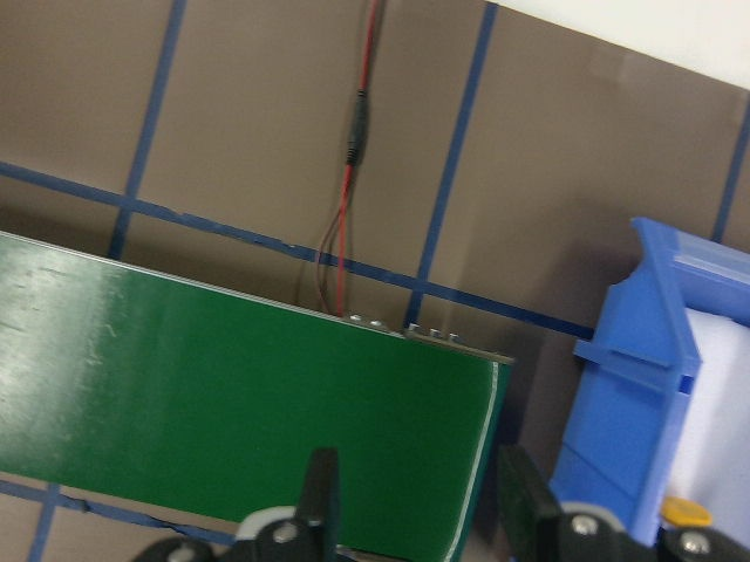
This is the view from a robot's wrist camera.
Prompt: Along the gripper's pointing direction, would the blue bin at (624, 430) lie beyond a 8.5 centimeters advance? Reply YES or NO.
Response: YES

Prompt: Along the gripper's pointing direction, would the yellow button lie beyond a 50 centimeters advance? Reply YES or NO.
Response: NO

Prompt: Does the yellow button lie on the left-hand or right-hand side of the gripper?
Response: Right

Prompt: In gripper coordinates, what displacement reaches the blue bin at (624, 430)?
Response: 15.4 centimeters right; 6.6 centimeters down; 20.3 centimeters forward

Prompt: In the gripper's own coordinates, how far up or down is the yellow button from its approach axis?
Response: 14.4 centimeters down

